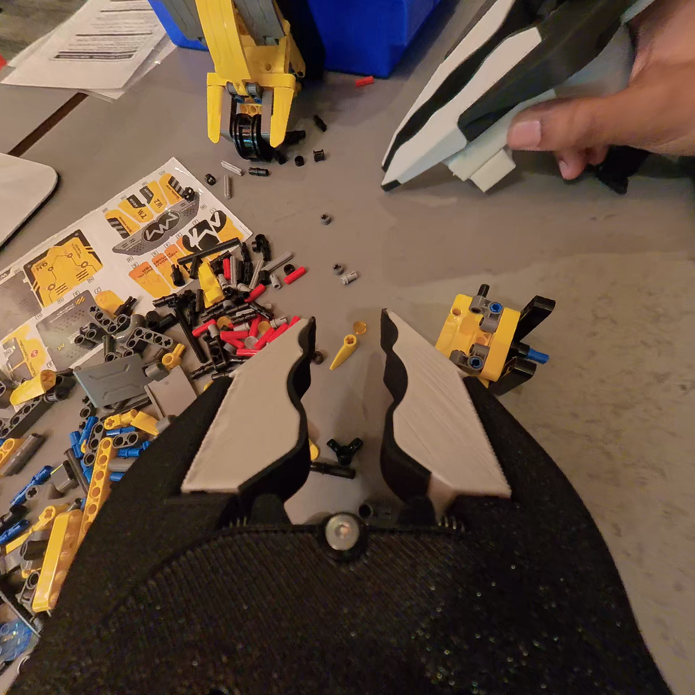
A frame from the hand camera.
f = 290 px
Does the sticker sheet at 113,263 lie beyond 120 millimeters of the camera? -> Yes.
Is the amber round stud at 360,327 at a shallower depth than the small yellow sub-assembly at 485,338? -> No.
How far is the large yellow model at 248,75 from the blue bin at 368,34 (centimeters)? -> About 12 centimeters.
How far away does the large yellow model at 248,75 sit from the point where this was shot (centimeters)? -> About 20 centimeters.
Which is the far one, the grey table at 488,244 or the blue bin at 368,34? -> The blue bin.
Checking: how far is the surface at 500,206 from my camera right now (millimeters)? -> About 199 millimeters.
